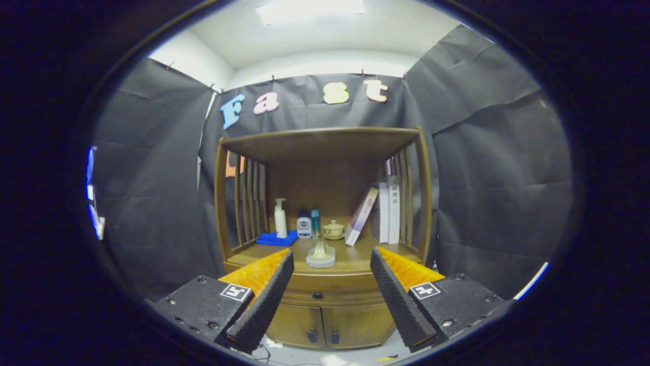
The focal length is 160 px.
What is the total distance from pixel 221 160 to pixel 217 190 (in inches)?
4.07

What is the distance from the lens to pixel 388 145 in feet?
1.524

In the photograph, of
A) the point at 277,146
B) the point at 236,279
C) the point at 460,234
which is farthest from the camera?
the point at 460,234

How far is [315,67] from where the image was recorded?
1.203m

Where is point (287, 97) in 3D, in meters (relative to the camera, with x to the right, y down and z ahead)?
(-0.345, -0.826, 1.128)

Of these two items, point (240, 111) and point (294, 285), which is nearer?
point (294, 285)

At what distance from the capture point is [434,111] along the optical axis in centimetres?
79.8

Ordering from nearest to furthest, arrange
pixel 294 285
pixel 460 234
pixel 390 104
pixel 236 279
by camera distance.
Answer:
pixel 236 279 → pixel 294 285 → pixel 460 234 → pixel 390 104

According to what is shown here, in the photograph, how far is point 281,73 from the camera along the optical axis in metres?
1.208

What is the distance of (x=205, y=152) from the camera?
101.0cm

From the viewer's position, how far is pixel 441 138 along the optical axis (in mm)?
802

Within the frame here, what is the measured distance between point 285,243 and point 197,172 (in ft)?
3.492

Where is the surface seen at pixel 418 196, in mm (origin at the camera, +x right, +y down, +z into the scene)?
(555, 82, 912)

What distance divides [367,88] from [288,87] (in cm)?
67.5

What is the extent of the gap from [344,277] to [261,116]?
1307 mm

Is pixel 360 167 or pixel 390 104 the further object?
pixel 390 104

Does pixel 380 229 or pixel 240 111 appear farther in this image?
pixel 240 111

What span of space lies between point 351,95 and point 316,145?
96.2cm

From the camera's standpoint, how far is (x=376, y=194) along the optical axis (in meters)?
0.530

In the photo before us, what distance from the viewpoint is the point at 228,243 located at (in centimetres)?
37.8

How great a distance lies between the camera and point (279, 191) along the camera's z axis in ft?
2.318

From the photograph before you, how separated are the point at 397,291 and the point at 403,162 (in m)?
0.501

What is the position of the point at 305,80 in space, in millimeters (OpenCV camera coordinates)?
(-210, -1058, 1147)
